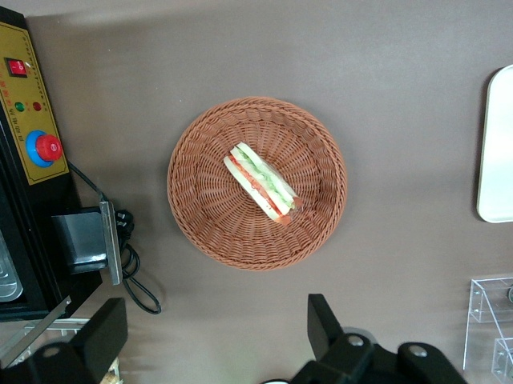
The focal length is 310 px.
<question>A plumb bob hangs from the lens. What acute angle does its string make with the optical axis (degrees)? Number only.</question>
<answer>17</answer>
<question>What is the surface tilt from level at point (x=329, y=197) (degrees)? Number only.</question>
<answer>64</answer>
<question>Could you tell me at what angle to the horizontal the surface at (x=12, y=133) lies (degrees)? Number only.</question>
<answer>90</answer>
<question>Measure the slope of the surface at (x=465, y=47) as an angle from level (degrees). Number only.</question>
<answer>0</answer>
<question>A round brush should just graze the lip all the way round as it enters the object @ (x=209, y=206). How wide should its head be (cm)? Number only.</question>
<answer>27</answer>
